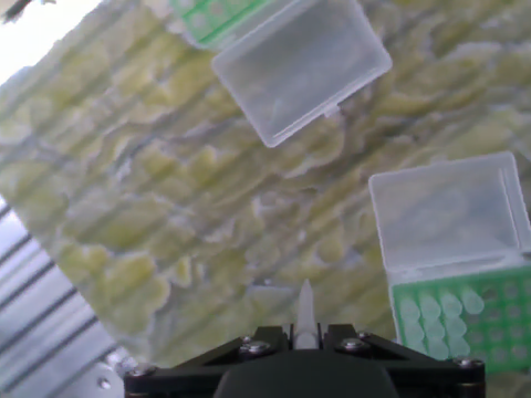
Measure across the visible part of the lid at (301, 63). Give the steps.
Actual size ≈ 16.1 cm
Opposite edges: (240, 106), (366, 19)
Size in pixels = sqrt((366 - 240)^2 + (106 - 19)^2) = 153 px
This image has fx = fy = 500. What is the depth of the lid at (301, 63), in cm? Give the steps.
Depth = focal length * actual size / size in pixels = 500 * 16.1 / 153 = 52.6 cm
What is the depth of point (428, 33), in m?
0.516
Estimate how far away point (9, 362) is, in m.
0.611
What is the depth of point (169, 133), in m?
0.553
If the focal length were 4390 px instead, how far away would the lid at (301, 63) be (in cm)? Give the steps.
Depth = focal length * actual size / size in pixels = 4390 * 16.1 / 153 = 462.0 cm
